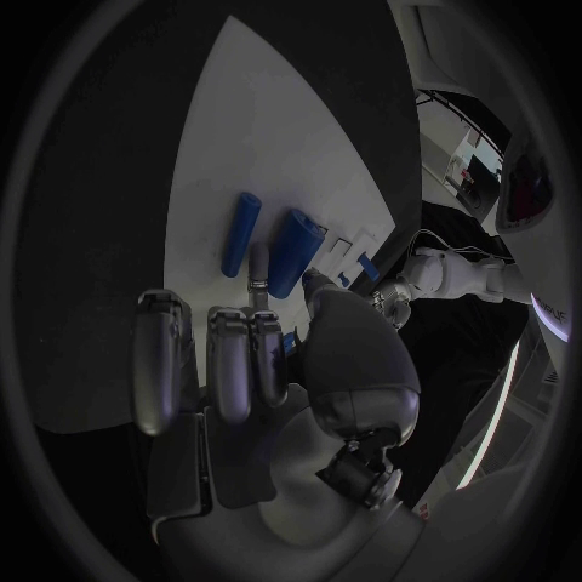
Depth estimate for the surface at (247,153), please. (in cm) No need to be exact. 8 cm.
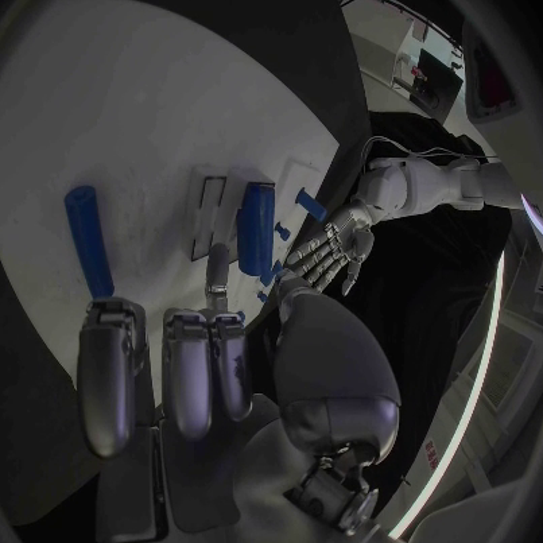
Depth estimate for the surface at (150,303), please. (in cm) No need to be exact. 12 cm.
